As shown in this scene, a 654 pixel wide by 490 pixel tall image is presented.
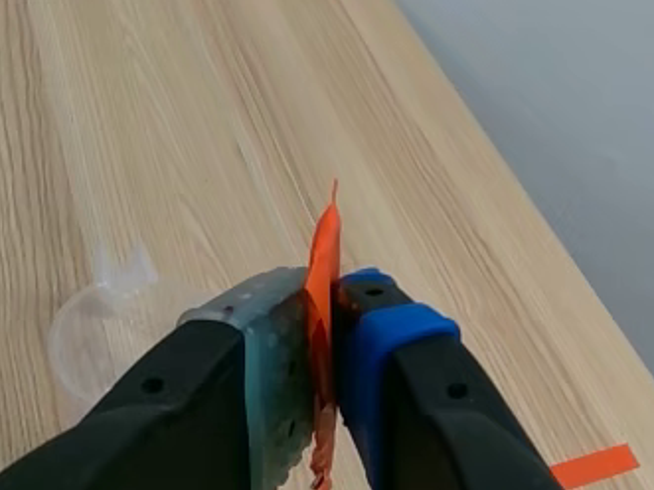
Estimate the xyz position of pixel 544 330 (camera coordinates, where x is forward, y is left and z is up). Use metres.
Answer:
(0.605, -0.174, -0.069)

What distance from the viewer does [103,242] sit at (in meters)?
0.571

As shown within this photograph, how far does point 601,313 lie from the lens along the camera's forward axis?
0.632 m

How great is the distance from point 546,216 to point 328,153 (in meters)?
0.513

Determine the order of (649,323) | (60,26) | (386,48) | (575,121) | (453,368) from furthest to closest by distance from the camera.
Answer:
(649,323) > (575,121) > (386,48) > (60,26) > (453,368)

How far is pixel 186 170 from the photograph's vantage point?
64.0 cm

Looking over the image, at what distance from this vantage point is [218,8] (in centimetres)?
81.0

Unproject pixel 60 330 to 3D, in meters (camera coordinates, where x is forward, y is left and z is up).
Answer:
(0.414, 0.138, -0.045)

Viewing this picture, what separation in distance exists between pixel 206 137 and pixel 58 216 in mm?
149

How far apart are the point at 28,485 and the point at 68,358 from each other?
364mm

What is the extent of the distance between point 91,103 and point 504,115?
1.807ft

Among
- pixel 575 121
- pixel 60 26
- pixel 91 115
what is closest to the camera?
pixel 91 115

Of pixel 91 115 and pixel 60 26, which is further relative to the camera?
pixel 60 26

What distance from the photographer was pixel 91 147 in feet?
2.078

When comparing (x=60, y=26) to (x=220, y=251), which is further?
(x=60, y=26)

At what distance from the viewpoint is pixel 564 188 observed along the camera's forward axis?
1.062 meters

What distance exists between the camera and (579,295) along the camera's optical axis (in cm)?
64.1

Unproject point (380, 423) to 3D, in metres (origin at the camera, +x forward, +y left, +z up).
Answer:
(0.105, -0.007, -0.025)

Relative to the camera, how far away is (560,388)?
56.8cm

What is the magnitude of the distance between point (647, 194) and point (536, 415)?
1.947 feet

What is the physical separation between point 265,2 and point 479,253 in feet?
1.236

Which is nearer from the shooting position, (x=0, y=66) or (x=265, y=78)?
(x=0, y=66)

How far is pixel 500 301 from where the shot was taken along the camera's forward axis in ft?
2.020
